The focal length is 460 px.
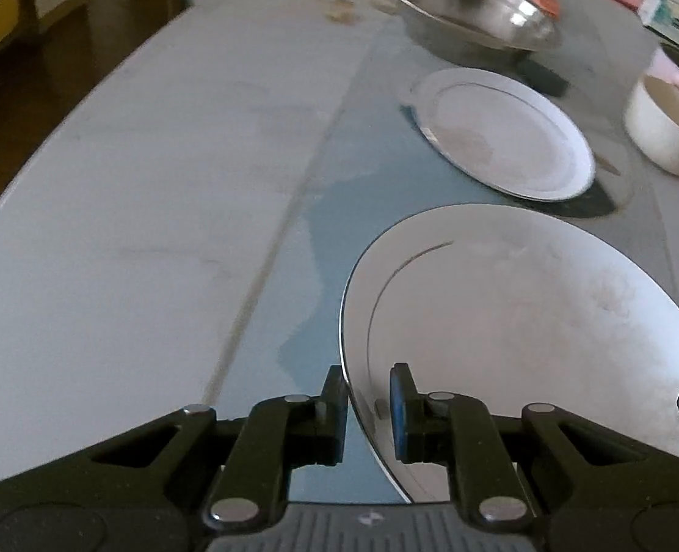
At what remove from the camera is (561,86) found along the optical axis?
0.427 meters

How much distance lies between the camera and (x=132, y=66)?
1.095 ft

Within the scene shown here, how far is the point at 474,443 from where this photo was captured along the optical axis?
79mm

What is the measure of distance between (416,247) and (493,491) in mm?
142

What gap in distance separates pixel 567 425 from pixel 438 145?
25.8cm

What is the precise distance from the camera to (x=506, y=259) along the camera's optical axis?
0.212 meters

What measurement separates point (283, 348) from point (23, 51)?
6.884 feet

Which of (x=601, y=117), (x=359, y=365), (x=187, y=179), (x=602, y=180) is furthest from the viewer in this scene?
(x=601, y=117)

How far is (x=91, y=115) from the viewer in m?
0.297

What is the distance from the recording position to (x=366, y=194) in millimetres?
293

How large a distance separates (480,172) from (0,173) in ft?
4.765

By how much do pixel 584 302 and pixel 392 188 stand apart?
0.477 ft

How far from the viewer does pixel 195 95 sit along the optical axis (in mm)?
322

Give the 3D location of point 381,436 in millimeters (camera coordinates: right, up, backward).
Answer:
(13, -50, -138)

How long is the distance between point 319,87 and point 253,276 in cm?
18.2

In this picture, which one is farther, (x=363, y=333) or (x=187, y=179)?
(x=187, y=179)

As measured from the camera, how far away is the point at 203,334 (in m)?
0.226

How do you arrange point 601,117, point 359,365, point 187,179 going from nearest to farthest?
point 359,365 → point 187,179 → point 601,117

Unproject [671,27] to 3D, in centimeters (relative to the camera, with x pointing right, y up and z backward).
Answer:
(66.2, 50.0, -63.6)

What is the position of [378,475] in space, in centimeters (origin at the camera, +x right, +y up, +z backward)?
(1.7, -9.3, -19.9)

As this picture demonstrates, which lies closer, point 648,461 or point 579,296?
point 648,461

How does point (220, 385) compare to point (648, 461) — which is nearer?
point (648, 461)

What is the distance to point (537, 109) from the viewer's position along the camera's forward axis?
36.8 centimetres
